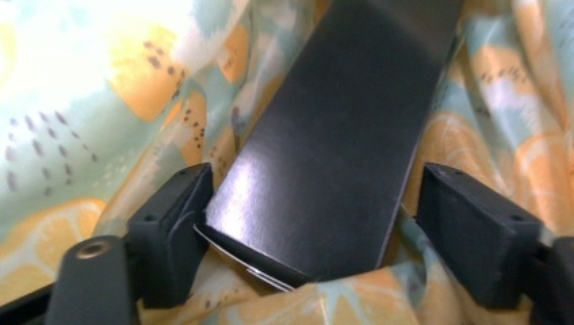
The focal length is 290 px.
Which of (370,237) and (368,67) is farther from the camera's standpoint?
(368,67)

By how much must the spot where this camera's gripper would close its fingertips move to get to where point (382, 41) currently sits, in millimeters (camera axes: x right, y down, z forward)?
(28, -55, 1)

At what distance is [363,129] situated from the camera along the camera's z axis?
0.305 feet

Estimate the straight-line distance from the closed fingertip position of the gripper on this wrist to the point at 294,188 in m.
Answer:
0.032

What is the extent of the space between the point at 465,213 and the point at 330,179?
3.5 centimetres

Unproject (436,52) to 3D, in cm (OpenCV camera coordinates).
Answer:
(6.0, -4.5, 11.7)

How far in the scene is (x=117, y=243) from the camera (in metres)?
0.061

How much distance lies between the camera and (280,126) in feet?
0.299

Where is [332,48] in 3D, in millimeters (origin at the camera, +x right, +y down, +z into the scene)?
(17, -43, 109)

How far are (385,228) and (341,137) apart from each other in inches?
1.16

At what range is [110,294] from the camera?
0.048 m

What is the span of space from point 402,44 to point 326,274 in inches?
3.67

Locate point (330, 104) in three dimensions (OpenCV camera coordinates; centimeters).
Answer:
(1.4, -1.9, 9.6)

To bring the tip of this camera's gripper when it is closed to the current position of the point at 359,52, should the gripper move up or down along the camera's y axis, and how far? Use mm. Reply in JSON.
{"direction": "up", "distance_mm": 49}

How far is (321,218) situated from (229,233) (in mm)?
25

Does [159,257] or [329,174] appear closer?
[159,257]

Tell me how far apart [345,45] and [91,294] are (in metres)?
0.106

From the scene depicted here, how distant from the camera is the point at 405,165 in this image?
9.1cm

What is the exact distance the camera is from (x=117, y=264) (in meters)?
0.055

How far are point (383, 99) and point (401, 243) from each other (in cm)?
4.8

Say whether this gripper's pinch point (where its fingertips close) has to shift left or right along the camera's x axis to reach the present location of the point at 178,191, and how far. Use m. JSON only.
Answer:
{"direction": "left", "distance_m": 0.038}

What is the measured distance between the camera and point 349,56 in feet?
0.351

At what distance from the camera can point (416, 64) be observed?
0.362ft

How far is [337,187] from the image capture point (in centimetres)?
8.4

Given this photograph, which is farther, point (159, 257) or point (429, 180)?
point (429, 180)
